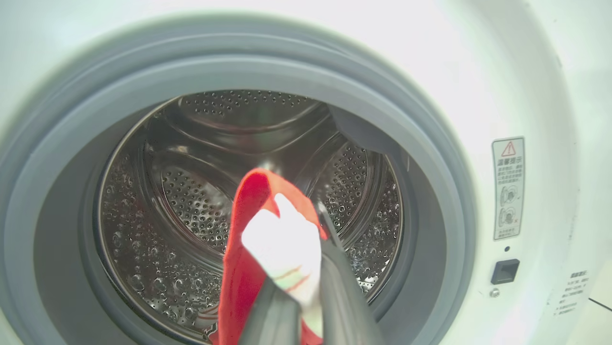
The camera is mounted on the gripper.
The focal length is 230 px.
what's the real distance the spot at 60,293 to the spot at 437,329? 0.285 m
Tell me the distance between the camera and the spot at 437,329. 0.180 m
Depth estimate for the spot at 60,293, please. 0.156 m
